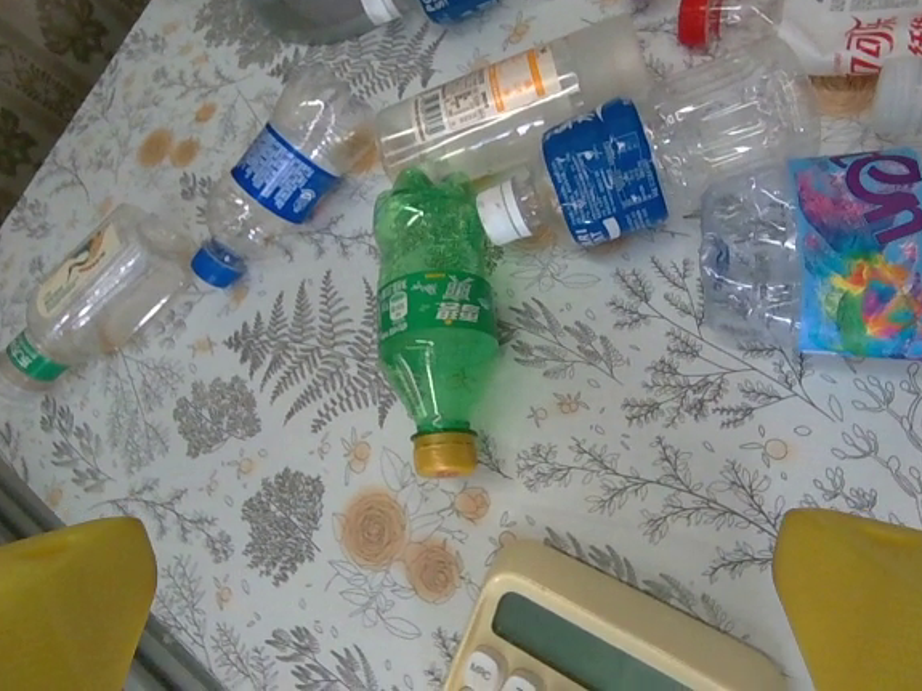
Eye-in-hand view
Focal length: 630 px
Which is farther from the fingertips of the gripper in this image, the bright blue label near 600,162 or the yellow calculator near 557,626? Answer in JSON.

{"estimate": "bright blue label"}

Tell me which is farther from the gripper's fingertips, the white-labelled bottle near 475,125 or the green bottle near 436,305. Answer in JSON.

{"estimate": "white-labelled bottle"}

